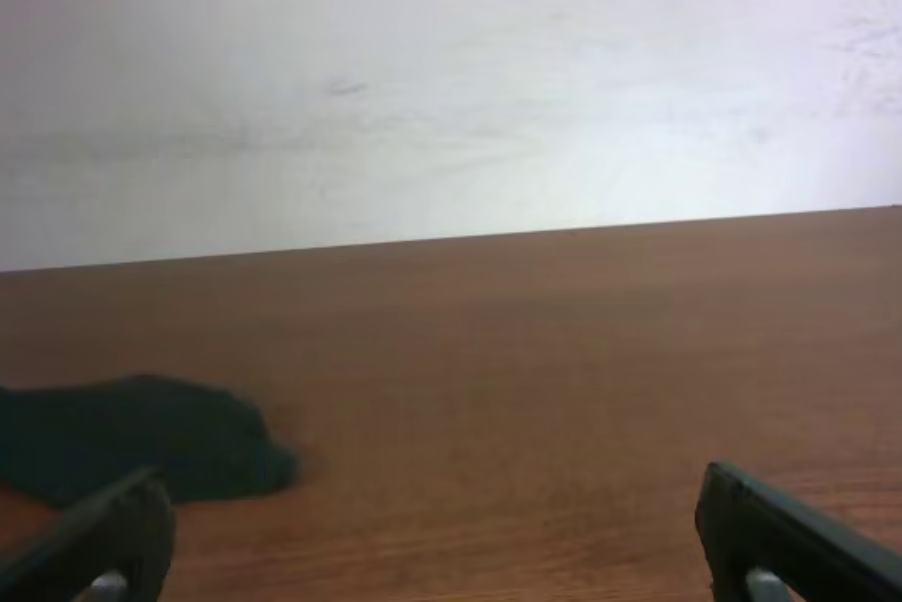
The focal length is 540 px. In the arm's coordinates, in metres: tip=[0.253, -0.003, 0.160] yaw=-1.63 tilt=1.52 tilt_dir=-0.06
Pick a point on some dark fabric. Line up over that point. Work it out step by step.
Dark fabric: pixel (54, 442)
Going straight down, the gripper lands: below the image
Gap right in the image: about -0.233 m
Gap up in the image: about 0.170 m
Image right, in the arm's axes = (cos(yaw), sin(yaw)) = (cos(-1.63), sin(-1.63)) = (-0.059, -0.998)
Image up, in the arm's axes = (-sin(yaw), cos(yaw)) = (0.998, -0.059)
Move = gap right * image right + gap up * image up = -0.233 * (-0.059, -0.998) + 0.170 * (0.998, -0.059) = (0.183, 0.223) m
Target = tip + move = (0.253, -0.003) + (0.183, 0.223) = (0.436, 0.220) m
Distance to move = sqrt(0.183^2 + 0.223^2) = 0.288 m
Lined up before moving (within 0.02 m)? 0.288 >= 0.02, so no
